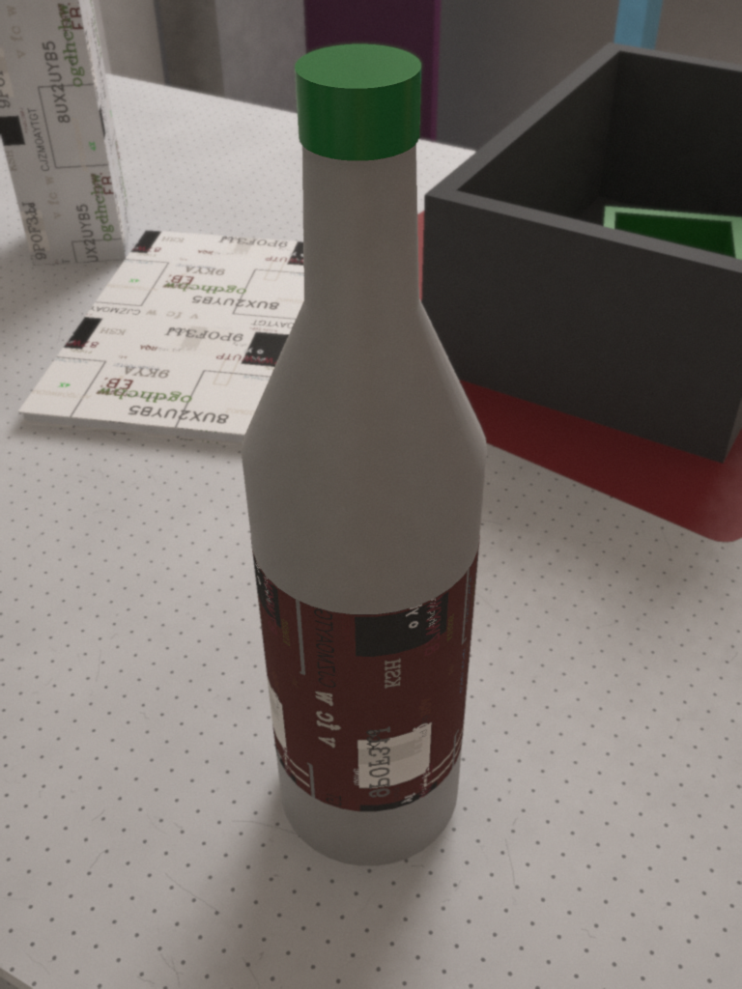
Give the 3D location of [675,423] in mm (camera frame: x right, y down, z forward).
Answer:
(177, -41, 603)

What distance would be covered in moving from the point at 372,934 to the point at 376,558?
0.578ft

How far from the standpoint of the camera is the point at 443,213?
1.971ft

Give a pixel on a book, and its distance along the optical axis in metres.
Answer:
[177,340], 0.688 metres

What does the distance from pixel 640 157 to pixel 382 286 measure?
0.627 m

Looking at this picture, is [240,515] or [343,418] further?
[240,515]

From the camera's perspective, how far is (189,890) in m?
0.409

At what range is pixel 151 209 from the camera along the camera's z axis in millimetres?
853

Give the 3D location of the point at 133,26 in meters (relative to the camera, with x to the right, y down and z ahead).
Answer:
(-0.436, -0.861, 1.908)

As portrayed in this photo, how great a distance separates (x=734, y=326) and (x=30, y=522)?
0.394 m

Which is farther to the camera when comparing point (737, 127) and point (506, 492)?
point (737, 127)

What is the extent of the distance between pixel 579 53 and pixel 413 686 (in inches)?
129.21

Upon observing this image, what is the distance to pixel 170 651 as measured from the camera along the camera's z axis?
50.1cm

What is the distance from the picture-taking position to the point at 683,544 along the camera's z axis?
1.815ft

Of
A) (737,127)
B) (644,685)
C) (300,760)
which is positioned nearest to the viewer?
(300,760)

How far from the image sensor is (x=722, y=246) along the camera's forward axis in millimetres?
732

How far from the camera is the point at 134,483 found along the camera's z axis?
0.594 metres

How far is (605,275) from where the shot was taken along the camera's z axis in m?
0.571
